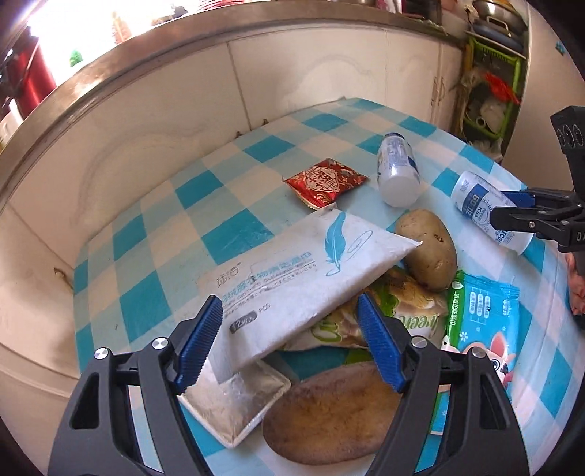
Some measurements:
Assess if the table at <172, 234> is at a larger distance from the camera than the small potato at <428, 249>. Yes.
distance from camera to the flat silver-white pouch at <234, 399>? The flat silver-white pouch at <234, 399> sits about 4.7 in away.
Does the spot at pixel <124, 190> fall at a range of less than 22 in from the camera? Yes.
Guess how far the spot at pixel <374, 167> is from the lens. Estimated at 9.7 in.
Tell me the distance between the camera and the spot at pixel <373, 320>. Somewhere near 3.5 in.
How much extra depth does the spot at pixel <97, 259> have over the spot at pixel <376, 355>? That's about 5.8 in.
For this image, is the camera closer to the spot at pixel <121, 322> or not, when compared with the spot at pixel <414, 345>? No.
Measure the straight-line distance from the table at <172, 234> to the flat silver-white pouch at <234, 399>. 7.2 in or so.
